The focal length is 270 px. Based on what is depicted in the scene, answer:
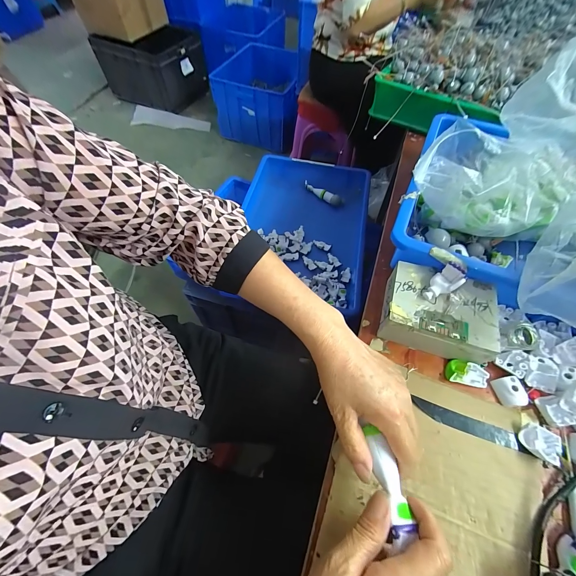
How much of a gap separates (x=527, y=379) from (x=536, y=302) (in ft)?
0.35

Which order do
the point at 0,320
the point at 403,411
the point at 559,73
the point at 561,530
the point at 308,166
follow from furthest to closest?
1. the point at 308,166
2. the point at 559,73
3. the point at 561,530
4. the point at 403,411
5. the point at 0,320

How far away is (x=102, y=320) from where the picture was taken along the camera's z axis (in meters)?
0.19

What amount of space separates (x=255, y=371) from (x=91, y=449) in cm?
27.2

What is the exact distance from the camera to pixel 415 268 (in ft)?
1.15

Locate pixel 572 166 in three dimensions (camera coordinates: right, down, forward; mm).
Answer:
(357, -152, 340)

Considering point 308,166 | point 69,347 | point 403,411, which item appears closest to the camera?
point 69,347

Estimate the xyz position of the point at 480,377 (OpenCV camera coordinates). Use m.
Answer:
(0.226, 0.105, 0.319)

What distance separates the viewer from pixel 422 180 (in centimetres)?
38.0

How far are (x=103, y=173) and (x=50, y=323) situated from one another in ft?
0.39

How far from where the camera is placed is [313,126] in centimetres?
129.0

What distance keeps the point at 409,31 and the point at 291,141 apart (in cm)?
103.5

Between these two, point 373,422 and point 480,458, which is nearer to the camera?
point 373,422

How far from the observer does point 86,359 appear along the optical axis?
17.5 centimetres

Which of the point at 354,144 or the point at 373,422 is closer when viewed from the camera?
the point at 373,422

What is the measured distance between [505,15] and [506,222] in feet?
4.07

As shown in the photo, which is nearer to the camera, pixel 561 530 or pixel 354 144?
pixel 561 530

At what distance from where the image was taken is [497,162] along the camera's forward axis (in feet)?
1.28

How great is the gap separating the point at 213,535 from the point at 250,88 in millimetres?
1883

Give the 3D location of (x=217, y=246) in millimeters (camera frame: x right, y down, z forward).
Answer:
(-70, -41, 271)

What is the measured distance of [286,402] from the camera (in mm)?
440

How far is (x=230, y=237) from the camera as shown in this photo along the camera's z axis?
269mm

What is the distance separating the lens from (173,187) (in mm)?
256
